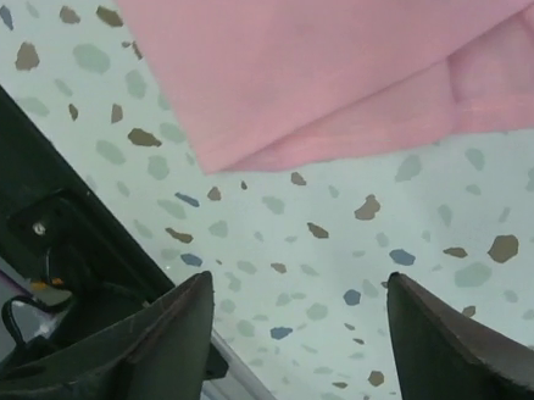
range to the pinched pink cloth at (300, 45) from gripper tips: 13 cm.
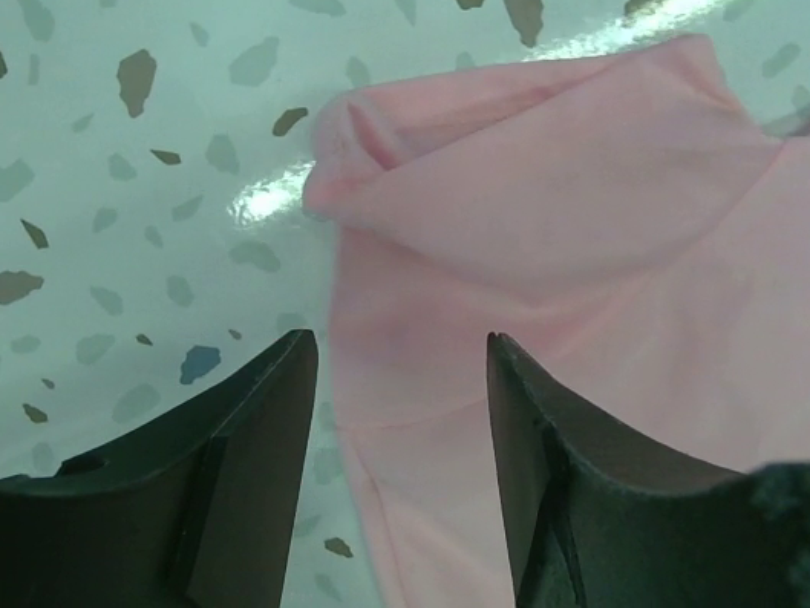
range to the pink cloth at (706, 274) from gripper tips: 13 cm.
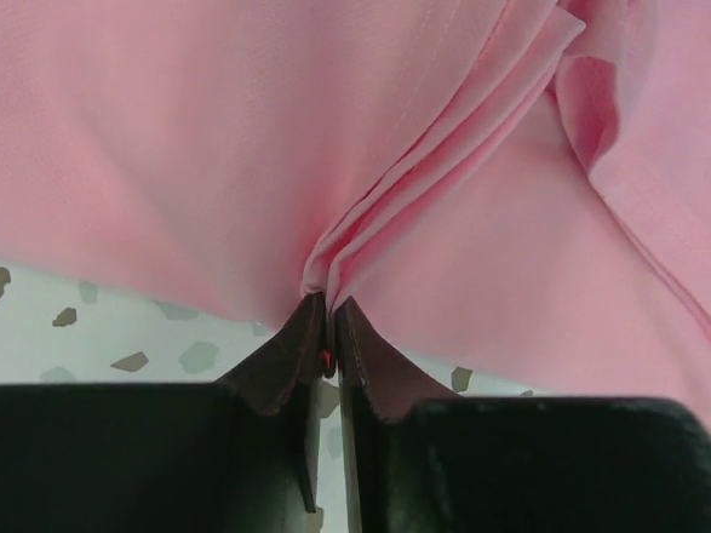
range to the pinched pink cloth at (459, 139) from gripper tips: 6 cm.
